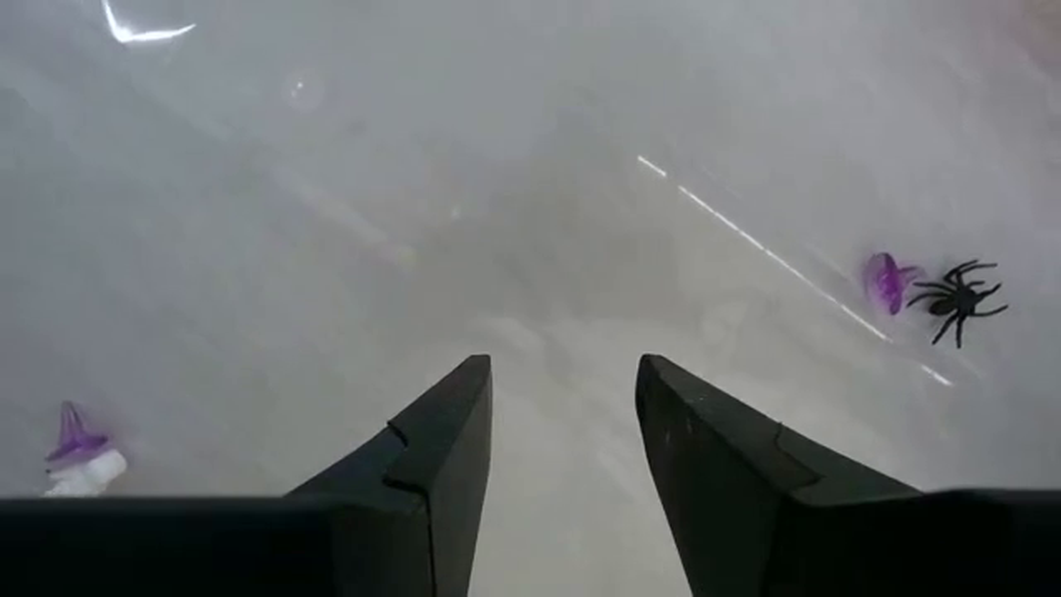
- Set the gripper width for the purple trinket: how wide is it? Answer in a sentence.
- It's about 19 mm across.
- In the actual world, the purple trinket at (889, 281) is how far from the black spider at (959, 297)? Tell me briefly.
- ~29 mm
